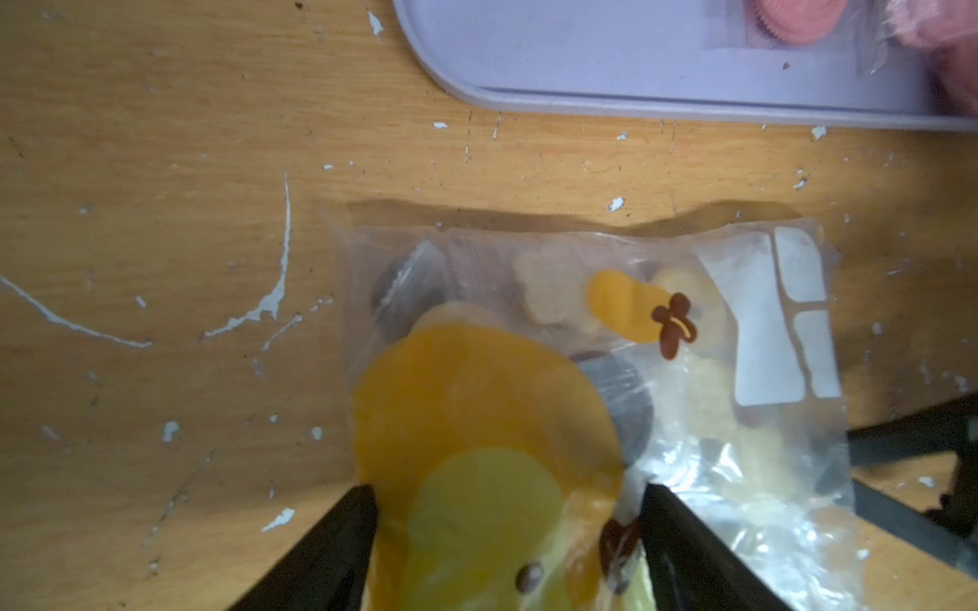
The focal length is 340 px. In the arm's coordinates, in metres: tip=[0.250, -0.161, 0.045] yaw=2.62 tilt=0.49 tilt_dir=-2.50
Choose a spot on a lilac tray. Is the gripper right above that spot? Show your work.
Lilac tray: at (623, 58)
Spot straight below the gripper: (501, 503)
Gap right in the image ~ 0.054 m
Gap up in the image ~ 0.141 m
Image right, in the arm's axes = (cos(yaw), sin(yaw)) = (cos(2.62), sin(2.62)) = (-0.867, 0.498)
Image up, in the arm's axes = (-sin(yaw), cos(yaw)) = (-0.498, -0.867)
Move = gap right * image right + gap up * image up = 0.054 * (-0.867, 0.498) + 0.141 * (-0.498, -0.867) = (-0.117, -0.095) m
Target = tip + move = (0.250, -0.161) + (-0.117, -0.095) = (0.133, -0.256) m
Length of the move = sqrt((-0.117)**2 + (-0.095)**2) = 0.151 m
Lined up (within 0.02 m)? 0.151 >= 0.02, so no
